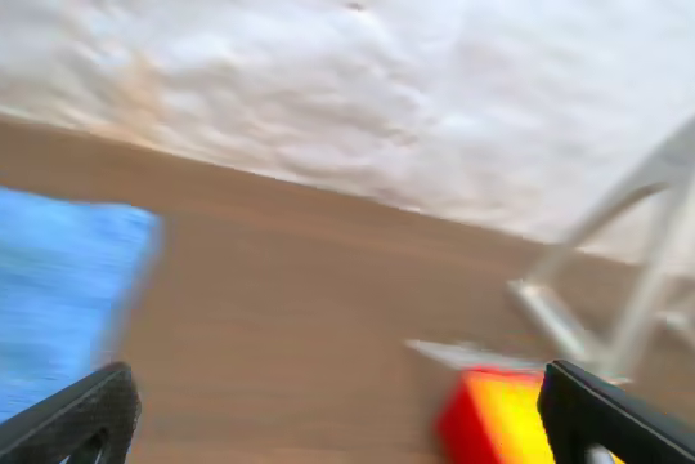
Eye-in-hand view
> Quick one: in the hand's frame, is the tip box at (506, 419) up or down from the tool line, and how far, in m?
Down 0.157 m
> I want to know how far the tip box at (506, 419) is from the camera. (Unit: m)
About 0.274 m
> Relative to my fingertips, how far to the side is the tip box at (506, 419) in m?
Right 0.109 m
